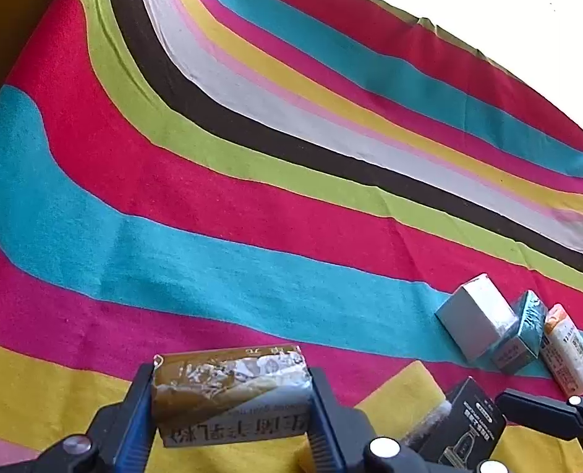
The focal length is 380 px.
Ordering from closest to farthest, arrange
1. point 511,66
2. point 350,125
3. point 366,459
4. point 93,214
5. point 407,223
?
point 366,459
point 93,214
point 407,223
point 350,125
point 511,66

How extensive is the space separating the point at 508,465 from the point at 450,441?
0.12 metres

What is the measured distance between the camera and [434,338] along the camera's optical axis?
0.24m

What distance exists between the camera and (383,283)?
262 mm

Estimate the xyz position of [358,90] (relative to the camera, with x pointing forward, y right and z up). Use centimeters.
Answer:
(47.8, 9.2, 19.4)

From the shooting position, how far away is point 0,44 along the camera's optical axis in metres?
0.19

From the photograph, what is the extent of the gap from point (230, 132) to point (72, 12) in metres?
0.17

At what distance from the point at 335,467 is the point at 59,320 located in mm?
157

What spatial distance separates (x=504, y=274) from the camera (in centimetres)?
33.3

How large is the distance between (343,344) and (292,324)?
3.2 centimetres

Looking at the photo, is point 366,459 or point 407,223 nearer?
point 366,459

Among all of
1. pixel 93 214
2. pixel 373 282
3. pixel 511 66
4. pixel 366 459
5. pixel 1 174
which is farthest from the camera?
pixel 511 66

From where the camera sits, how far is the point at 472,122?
0.53 metres

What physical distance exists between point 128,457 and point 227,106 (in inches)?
12.41

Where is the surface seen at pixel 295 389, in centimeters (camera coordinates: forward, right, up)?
(10.2, 0.2, -4.3)

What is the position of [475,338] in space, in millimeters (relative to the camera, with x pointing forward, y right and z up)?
(230, 126, -64)

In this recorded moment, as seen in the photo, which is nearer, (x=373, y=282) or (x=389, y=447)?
(x=389, y=447)

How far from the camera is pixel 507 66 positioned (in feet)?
1.74

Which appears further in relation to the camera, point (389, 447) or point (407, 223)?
point (407, 223)

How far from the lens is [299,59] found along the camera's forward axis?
0.44 meters

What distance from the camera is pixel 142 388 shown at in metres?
0.10

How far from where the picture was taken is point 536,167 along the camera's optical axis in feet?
1.80

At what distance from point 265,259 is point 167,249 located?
0.06m
